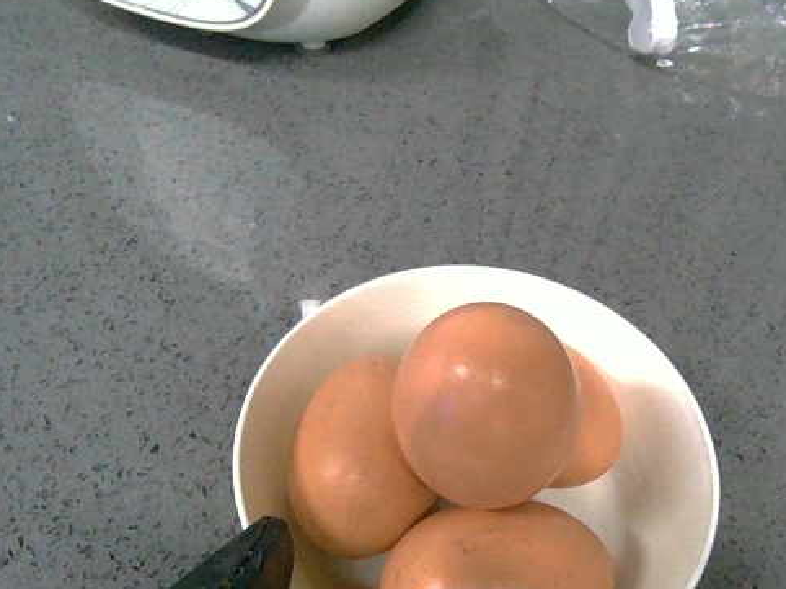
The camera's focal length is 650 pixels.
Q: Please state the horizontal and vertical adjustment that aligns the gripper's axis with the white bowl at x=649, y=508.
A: 3.5 cm right, 4.6 cm down
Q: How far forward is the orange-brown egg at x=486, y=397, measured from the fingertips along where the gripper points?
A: About 3.4 cm
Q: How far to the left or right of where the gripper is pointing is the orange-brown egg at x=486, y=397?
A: 0.9 cm left
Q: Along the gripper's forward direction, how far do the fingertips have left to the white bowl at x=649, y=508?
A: About 6.1 cm
